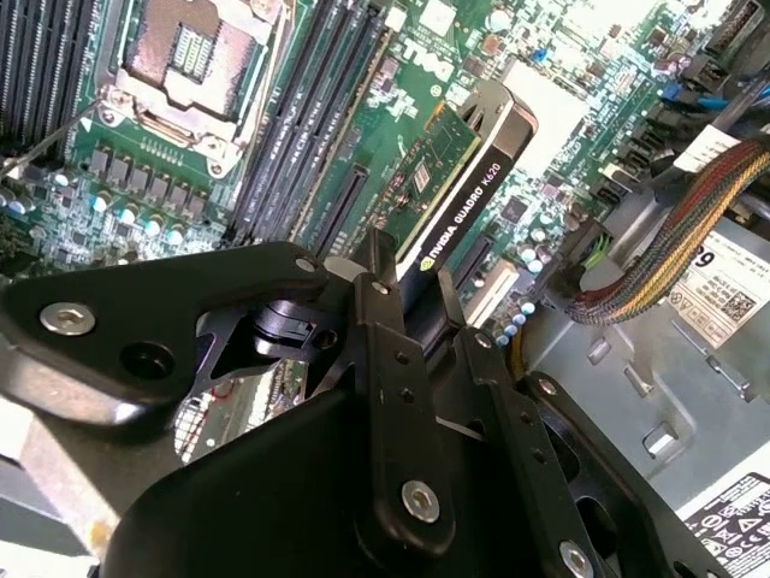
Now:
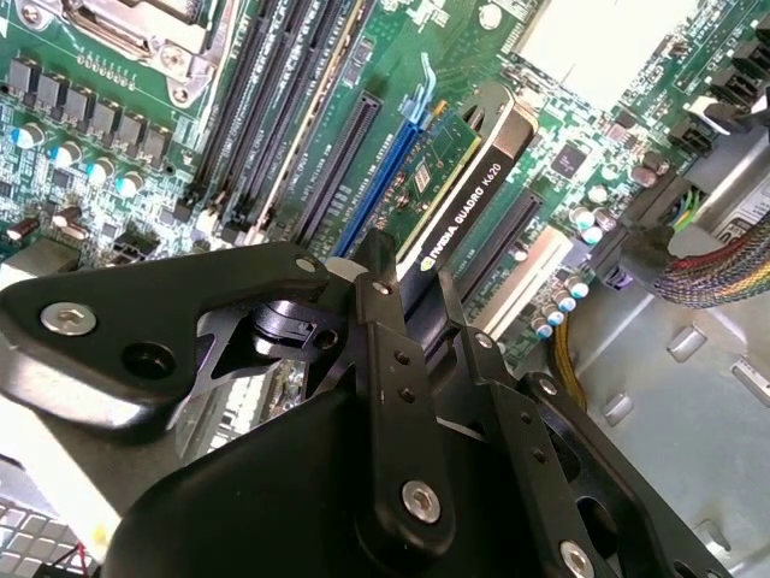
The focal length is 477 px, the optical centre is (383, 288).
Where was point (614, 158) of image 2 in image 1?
[548, 208]
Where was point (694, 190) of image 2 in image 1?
[605, 235]
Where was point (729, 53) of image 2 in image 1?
[628, 133]
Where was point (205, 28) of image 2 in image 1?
[236, 124]
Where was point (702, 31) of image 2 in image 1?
[606, 118]
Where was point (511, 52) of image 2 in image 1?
hidden
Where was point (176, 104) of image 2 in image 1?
[213, 175]
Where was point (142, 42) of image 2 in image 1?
[189, 134]
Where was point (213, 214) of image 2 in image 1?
hidden
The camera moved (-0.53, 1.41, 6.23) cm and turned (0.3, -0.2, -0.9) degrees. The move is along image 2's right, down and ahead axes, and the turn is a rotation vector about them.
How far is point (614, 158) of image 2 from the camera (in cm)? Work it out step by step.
In image 1: (548, 208)
Lens distortion: small
Without the rotation = (548, 208) rotated by (-0.3, 0.2, 0.9) degrees = (551, 213)
Disparity in x = 551 - 614 = -63 px
Pixels from centre = 551 - 383 = 168 px
Depth = (focal length * move right - pixels from centre * move ahead) / disparity = (477 * (-0.53) - 168 * 6.23) / (-63) = (-252.81 - 1046.64) / (-63) = -1299.45 / (-63) = 20.6 cm
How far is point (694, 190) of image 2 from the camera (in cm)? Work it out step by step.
In image 1: (605, 235)
Lens distortion: small
Without the rotation = (605, 235) rotated by (-0.3, 0.2, 0.9) degrees = (608, 241)
Disparity in x = 608 - 694 = -86 px
Pixels from centre = 608 - 383 = 225 px
Depth = (focal length * move right - pixels from centre * move ahead) / disparity = (477 * (-0.53) - 225 * 6.23) / (-86) = (-252.81 - 1401.75) / (-86) = -1654.56 / (-86) = 19.2 cm
